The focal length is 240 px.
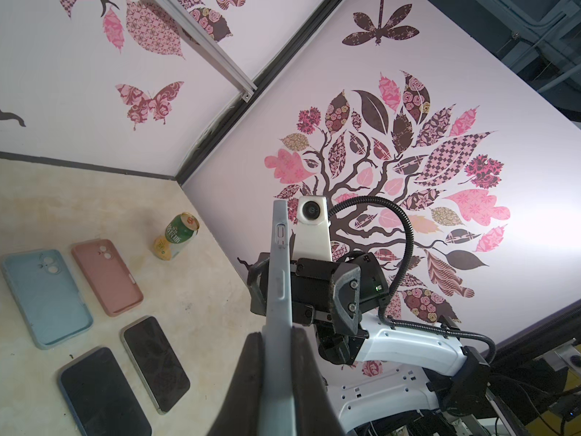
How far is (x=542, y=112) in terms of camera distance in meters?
0.68

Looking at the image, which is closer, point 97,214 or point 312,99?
point 97,214

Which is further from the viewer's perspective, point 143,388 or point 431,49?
point 431,49

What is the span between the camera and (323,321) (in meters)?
0.28

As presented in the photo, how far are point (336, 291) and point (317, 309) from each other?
0.236ft

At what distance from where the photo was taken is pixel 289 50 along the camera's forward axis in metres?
0.85

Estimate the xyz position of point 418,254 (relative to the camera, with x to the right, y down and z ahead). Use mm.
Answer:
(373, 99, 762)

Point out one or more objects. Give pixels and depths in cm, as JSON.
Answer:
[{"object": "pale grey matte case", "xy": [279, 271], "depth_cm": 12.2}, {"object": "empty blue shell", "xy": [47, 296], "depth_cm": 35.5}, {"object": "standing green can", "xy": [177, 235], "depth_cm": 56.3}, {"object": "pink shell", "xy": [106, 275], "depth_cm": 45.2}]

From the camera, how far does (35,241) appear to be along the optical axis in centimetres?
38.9

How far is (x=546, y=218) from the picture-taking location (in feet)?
2.25

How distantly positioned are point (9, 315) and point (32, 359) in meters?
0.07

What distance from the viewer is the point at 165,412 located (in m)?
0.39

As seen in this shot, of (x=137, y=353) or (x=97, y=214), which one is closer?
(x=137, y=353)

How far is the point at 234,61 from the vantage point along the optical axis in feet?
2.40

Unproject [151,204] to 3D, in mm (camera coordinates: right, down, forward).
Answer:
(-414, -38, 691)

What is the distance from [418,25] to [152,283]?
1000 millimetres

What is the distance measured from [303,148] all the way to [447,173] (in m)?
0.44

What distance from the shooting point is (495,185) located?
27.96 inches
